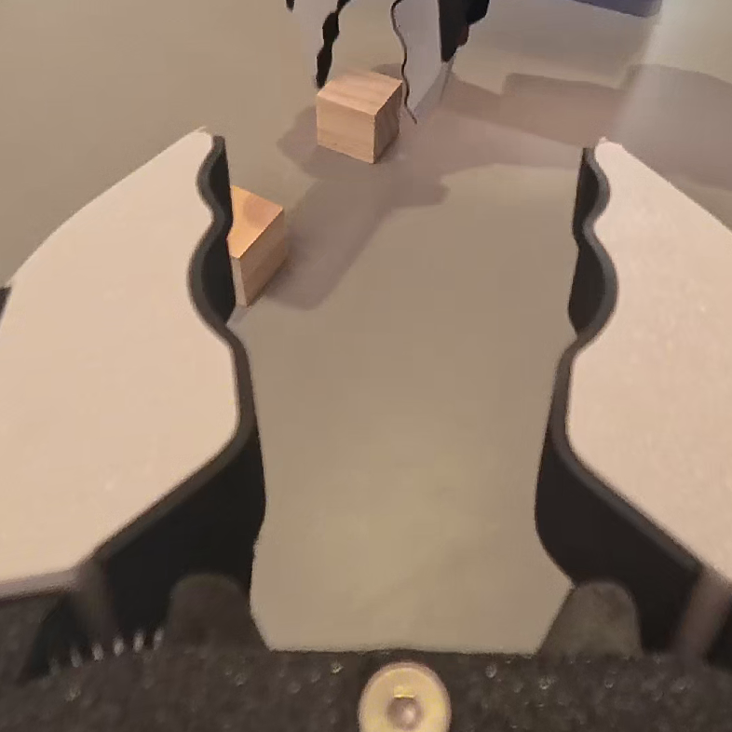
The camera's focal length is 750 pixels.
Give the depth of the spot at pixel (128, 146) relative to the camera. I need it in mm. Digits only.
446
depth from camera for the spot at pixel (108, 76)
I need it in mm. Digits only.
481
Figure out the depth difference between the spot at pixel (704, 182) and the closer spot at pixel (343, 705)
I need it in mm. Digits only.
383
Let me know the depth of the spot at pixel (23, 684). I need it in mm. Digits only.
62
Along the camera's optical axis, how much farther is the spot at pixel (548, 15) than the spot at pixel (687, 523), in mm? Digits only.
465
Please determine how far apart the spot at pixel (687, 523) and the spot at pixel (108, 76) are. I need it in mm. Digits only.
504
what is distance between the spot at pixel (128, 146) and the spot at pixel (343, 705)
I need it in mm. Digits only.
444
